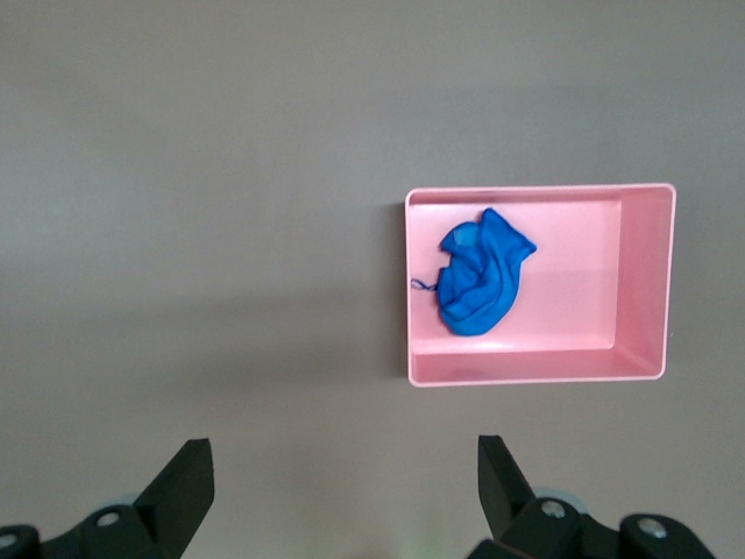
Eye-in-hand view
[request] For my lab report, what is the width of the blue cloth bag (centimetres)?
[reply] 15.5 cm
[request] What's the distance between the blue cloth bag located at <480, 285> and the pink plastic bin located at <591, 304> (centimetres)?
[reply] 17.4 cm
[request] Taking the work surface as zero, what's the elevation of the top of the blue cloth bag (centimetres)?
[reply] 3.3 cm
